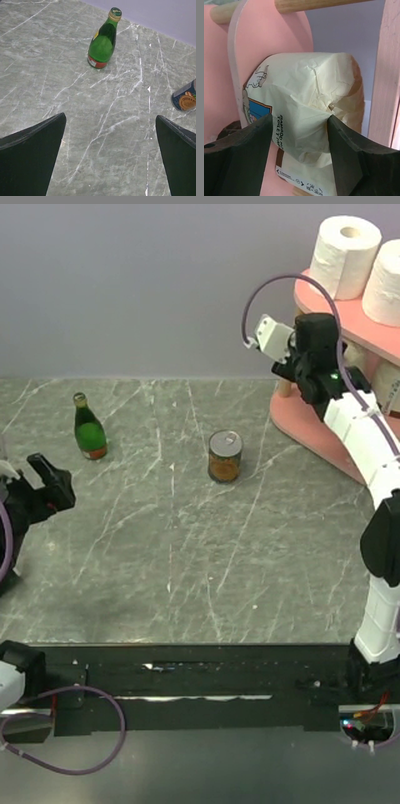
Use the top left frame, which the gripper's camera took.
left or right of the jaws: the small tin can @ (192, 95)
The answer is right.
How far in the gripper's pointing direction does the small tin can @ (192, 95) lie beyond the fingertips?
Roughly 0.224 meters.
